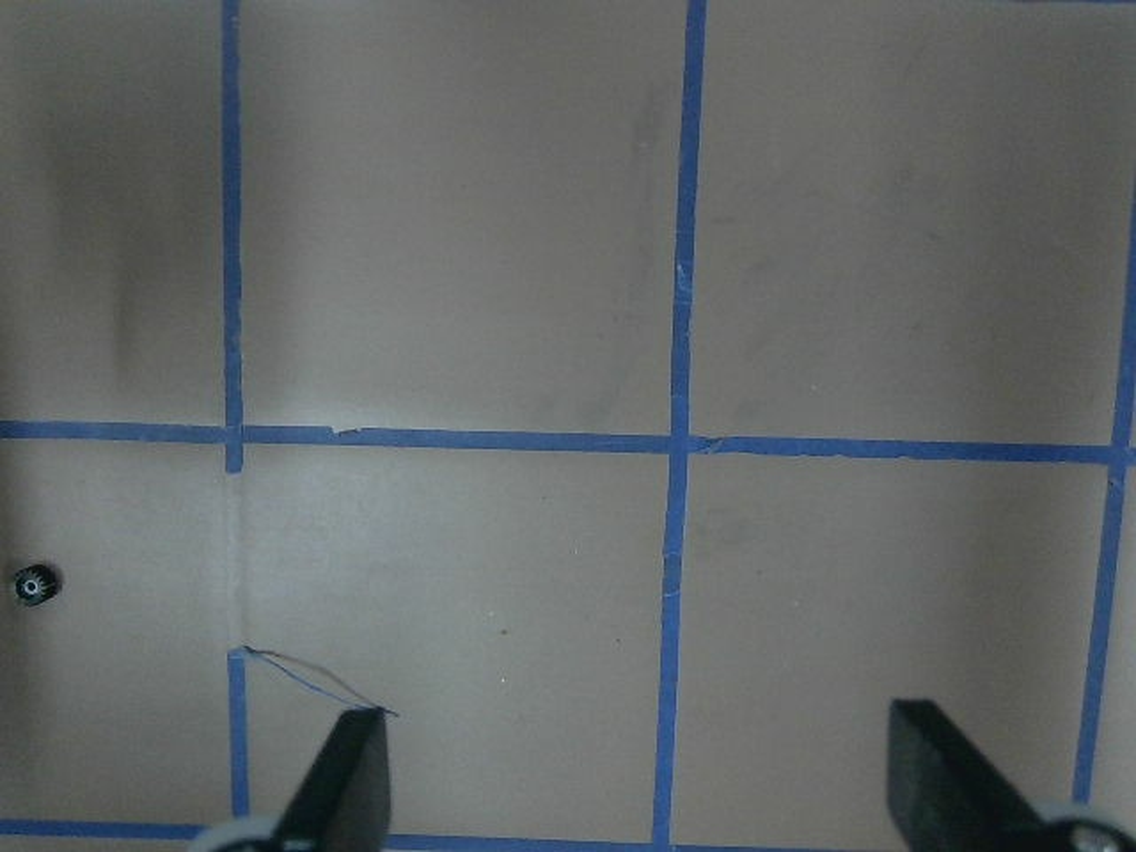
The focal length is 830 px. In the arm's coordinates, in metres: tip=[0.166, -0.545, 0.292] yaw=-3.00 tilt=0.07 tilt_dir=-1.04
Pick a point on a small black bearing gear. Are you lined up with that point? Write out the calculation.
Small black bearing gear: pixel (38, 584)
Where the gripper would land: (609, 504)
Gap right in the image ≈ -0.323 m
Gap up in the image ≈ -0.040 m
Image right, in the arm's axes = (cos(yaw), sin(yaw)) = (cos(-3.00), sin(-3.00)) = (-0.990, -0.141)
Image up, in the arm's axes = (-sin(yaw), cos(yaw)) = (0.141, -0.990)
Move = gap right * image right + gap up * image up = -0.323 * (-0.990, -0.141) + (-0.040) * (0.141, -0.990) = (0.314, 0.085) m
New position = tip + move = (0.166, -0.545) + (0.314, 0.085) = (0.480, -0.460) m
Distance to move = sqrt(0.314^2 + 0.085^2) = 0.325 m
Lined up (within 0.02 m)? 0.325 >= 0.02, so no
